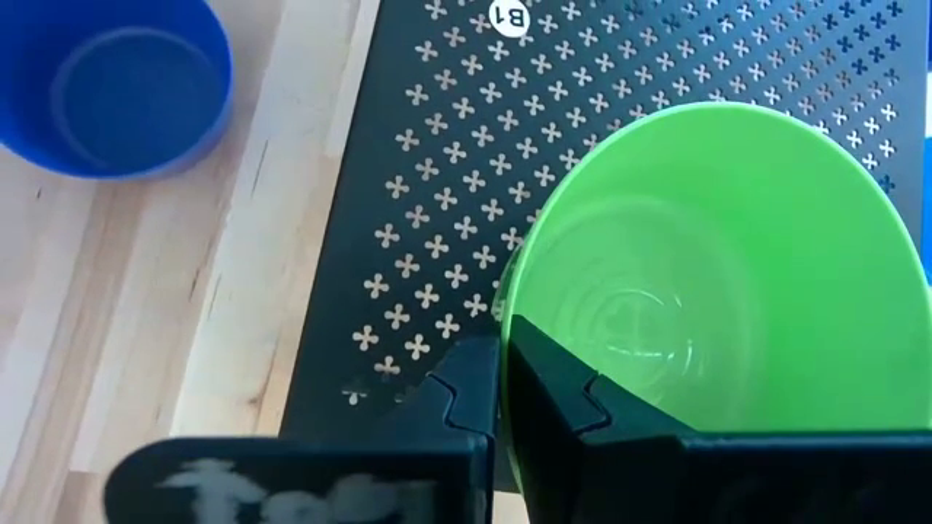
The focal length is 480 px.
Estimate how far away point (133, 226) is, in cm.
26.9
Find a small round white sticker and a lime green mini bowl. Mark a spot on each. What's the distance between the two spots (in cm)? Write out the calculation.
Small round white sticker: pixel (516, 26), depth ≈ 16.5 cm
Lime green mini bowl: pixel (717, 271), depth ≈ 15.5 cm
Offset across the image ≈ 10.7 cm
Depth offset = 16.5 − 15.5 = 1.0 cm
Straight-line distance = √(offset across the image² + depth offset²) = √(10.7² + 1.0²) = 10.7 cm
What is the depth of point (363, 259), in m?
0.146
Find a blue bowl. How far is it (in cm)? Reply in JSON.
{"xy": [118, 64], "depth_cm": 27.5}
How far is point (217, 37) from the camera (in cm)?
25.8
